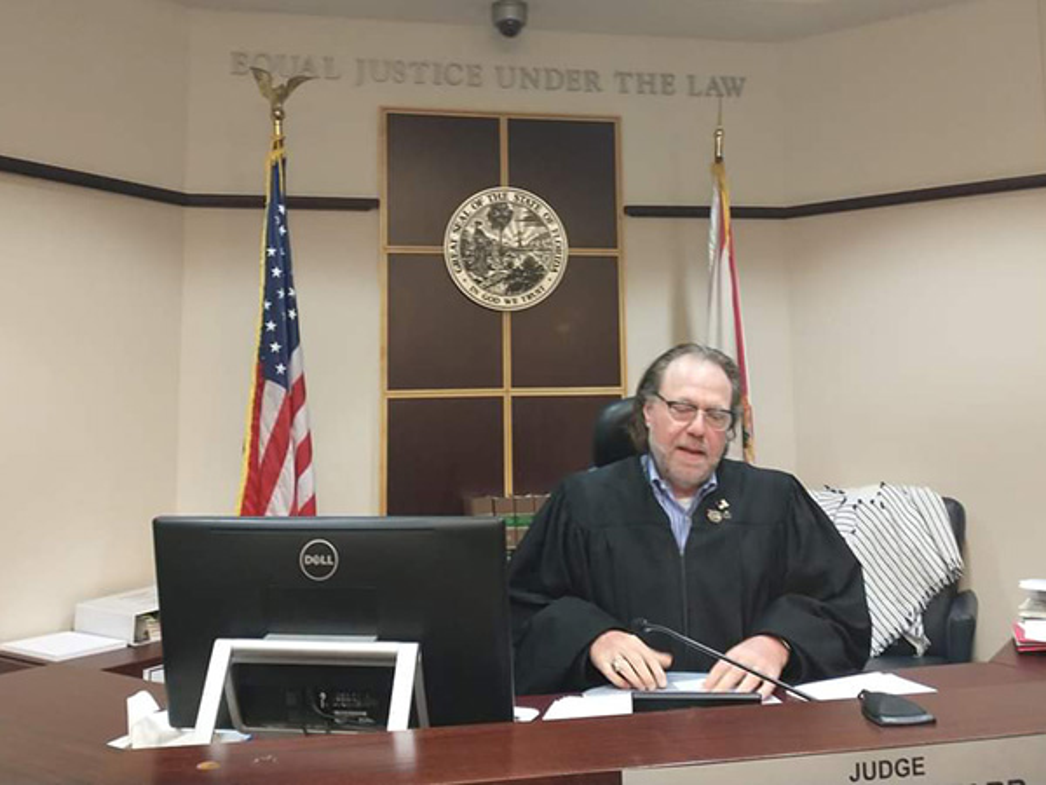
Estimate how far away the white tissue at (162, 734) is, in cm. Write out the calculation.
Endpoints: (113, 739), (248, 738)
Real span ≈ 18.6 cm
Apparent span = √((248 - 113)² + (739 - 738)²) = 135 px
Focal length ≈ 790 px
Depth = focal length × real span / apparent span = 790 × 18.6 / 135 = 108.8 cm
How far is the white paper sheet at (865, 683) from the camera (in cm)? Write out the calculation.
Endpoints: (801, 691), (922, 683)
Real span ≈ 22.1 cm
Apparent span = √((922 - 801)² + (691 - 683)²) = 121 px
Depth = focal length × real span / apparent span = 790 × 22.1 / 121 = 144.3 cm
